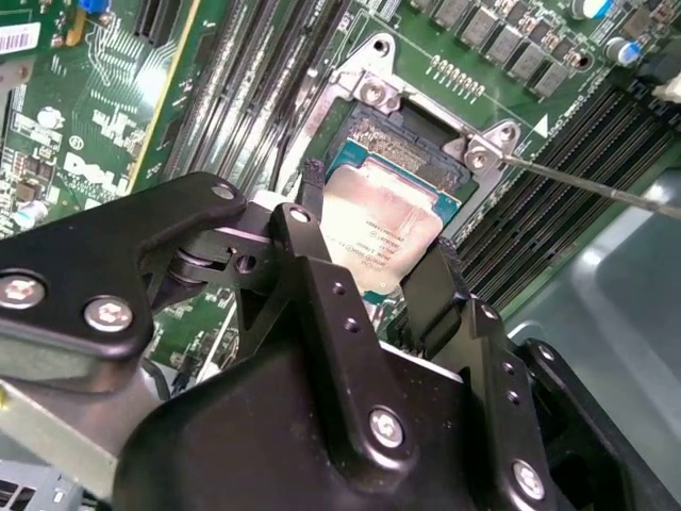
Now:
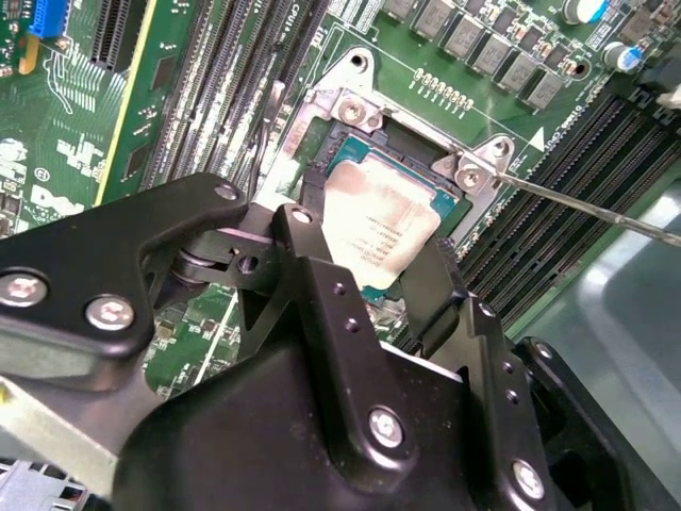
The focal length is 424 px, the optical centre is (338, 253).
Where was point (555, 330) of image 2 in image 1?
[551, 308]
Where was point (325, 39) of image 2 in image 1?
[351, 24]
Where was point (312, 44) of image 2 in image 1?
[339, 28]
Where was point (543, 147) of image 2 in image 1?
[546, 133]
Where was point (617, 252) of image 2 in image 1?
[610, 235]
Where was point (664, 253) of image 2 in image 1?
[657, 236]
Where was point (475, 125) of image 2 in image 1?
[485, 110]
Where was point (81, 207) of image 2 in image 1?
[111, 175]
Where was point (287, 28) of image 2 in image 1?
[317, 12]
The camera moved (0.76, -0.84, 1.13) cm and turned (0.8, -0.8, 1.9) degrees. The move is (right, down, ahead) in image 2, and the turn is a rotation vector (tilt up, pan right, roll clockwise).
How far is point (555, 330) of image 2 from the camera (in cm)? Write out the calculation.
Same point in image 1: (551, 308)
Lens distortion: small
With the camera's turn undone = (551, 308) rotated by (-0.8, 0.8, -1.9) degrees = (561, 307)
Shift in y = 307 - 330 = -23 px
Pixels from centre = 307 - 253 = 54 px
Depth = (focal length * move down - pixels from centre * move ahead) / shift = (424 * (-0.84) - 54 * 1.13) / (-23) = (-356.16 - 61.02) / (-23) = -417.18 / (-23) = 18.1 cm
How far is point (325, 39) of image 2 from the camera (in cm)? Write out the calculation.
Same point in image 1: (351, 24)
Lens distortion: small
With the camera's turn undone = (351, 24) rotated by (-0.8, 0.8, -1.9) degrees = (349, 31)
Shift in x = 349 - 325 = 24 px
Pixels from centre = 349 - 338 = 11 px
Depth = (focal length * move right - pixels from centre * move ahead) / shift = (424 * 0.76 - 11 * 1.13) / 24 = (322.24 - 12.43) / 24 = 309.81 / 24 = 12.9 cm
